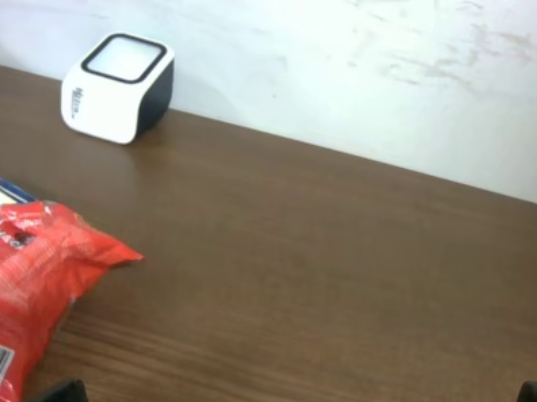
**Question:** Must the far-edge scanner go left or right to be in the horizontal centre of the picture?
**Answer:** right

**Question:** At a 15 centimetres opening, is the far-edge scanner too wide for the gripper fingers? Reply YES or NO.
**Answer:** NO.

